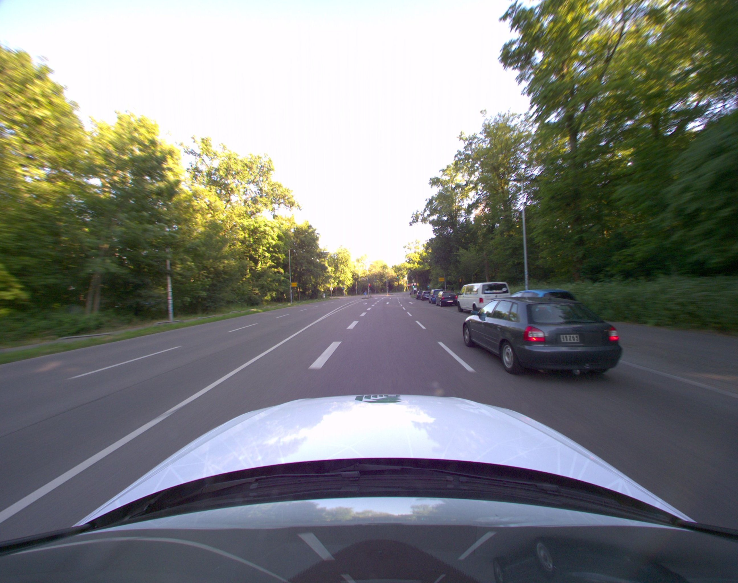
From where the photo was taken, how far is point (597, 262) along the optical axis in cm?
1515

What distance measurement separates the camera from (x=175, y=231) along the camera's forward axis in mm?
15828

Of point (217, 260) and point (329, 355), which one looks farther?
point (217, 260)

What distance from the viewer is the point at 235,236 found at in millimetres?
39296

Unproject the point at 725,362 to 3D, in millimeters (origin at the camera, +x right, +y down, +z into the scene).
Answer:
(6989, 1426, 5501)

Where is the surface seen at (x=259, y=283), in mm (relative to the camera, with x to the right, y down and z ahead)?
(-13724, -739, 33150)

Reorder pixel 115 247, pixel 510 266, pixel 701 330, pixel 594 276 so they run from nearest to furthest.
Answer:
pixel 701 330, pixel 115 247, pixel 594 276, pixel 510 266

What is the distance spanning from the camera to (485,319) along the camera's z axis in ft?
21.0

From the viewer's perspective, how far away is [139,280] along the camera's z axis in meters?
16.0

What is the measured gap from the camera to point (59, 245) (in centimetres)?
1429

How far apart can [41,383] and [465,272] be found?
36.0m

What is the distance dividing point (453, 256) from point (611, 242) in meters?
25.3

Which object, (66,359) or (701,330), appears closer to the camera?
(66,359)

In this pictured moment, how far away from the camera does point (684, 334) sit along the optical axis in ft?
26.2

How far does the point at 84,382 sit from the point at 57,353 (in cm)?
479

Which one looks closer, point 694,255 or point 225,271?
point 694,255

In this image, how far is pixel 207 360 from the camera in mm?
6305

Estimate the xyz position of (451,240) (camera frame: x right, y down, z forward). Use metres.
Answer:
(11.42, -7.17, 40.78)

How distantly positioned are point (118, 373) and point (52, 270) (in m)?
12.2

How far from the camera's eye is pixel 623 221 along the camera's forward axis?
18606 millimetres

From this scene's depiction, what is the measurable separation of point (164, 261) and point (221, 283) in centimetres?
661

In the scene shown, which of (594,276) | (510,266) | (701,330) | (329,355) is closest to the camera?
(329,355)

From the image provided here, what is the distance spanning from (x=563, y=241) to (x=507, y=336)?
16.5m
